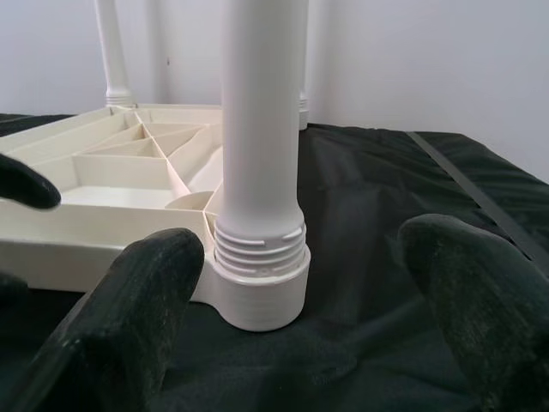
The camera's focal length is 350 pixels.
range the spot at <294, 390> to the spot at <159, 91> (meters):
0.585
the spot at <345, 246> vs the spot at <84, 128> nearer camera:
spot at <345, 246>
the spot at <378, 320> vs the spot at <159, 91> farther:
spot at <159, 91>
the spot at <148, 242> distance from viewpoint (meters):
0.081
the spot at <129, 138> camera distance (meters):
0.391
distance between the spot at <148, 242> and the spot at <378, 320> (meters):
0.139
